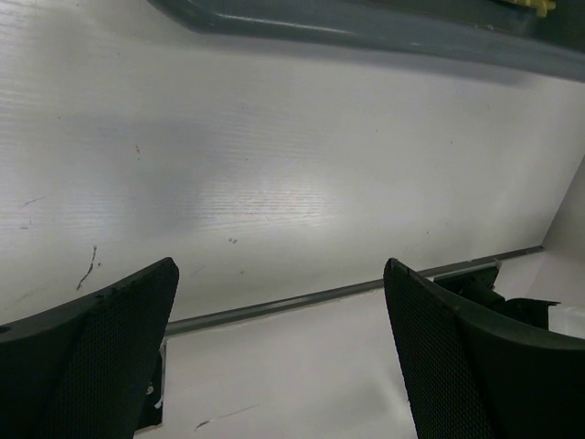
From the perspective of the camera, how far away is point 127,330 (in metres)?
0.104

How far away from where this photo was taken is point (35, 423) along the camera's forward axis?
7.1 centimetres

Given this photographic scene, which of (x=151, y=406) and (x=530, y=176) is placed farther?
(x=530, y=176)

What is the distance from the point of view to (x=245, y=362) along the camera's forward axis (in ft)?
1.379

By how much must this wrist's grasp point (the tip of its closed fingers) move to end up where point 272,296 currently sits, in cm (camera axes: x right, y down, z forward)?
(-1.6, 6.6, 25.4)

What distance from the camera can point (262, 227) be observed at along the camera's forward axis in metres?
0.356

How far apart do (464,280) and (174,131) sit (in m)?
0.538

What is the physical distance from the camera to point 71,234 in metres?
0.267

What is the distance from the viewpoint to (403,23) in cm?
16.8

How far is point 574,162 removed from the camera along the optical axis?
66.4cm

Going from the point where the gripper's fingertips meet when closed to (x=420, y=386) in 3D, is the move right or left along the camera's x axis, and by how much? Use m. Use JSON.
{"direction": "right", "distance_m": 0.043}

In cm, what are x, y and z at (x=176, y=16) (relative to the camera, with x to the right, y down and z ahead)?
(-4.1, -7.3, 12.6)

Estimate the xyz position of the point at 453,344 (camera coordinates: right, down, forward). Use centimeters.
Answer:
(3.7, 2.8, 8.3)

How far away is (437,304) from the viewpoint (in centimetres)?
9.5

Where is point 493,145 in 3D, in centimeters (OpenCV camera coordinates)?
(28.4, -10.9, 50.4)

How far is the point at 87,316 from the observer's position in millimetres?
86

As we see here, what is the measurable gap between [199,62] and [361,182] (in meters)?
0.213

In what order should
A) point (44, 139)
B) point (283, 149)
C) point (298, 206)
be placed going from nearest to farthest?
point (44, 139) < point (283, 149) < point (298, 206)

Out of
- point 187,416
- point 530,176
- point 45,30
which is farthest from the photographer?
point 530,176

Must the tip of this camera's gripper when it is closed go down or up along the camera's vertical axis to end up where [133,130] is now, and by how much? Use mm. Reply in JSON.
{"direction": "up", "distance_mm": 84}

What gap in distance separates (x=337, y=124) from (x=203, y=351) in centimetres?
27.2

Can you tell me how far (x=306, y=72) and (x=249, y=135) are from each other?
75mm

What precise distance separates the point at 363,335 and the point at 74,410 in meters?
0.488

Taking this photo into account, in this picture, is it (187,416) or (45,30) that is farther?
(187,416)

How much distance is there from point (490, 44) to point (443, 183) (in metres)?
0.297

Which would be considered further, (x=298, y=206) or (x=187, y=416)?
(x=187, y=416)

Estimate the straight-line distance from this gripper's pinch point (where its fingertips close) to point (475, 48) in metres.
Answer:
0.165
